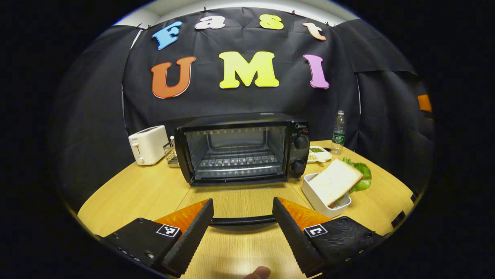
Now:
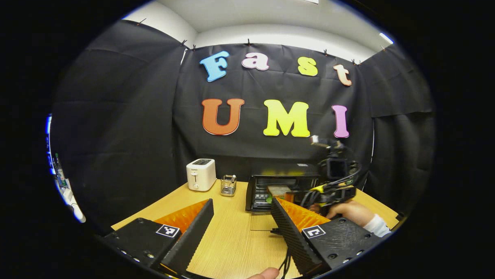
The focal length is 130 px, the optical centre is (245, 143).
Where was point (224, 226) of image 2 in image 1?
[158, 208]
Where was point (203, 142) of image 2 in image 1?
[154, 109]
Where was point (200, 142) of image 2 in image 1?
[151, 110]
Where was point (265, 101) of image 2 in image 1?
[221, 54]
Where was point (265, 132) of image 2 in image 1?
[222, 85]
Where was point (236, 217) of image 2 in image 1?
[176, 195]
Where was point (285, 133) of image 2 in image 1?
[247, 83]
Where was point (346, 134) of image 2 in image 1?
[325, 85]
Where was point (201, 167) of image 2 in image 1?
[142, 135]
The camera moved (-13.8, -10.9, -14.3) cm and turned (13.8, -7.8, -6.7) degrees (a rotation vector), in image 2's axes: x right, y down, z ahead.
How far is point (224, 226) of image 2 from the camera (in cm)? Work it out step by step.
In image 1: (158, 208)
Lens distortion: too large to triangulate
Depth ≈ 36.0 cm
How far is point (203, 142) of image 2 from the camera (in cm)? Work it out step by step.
In image 1: (154, 109)
Lens distortion: too large to triangulate
Depth ≈ 86.8 cm
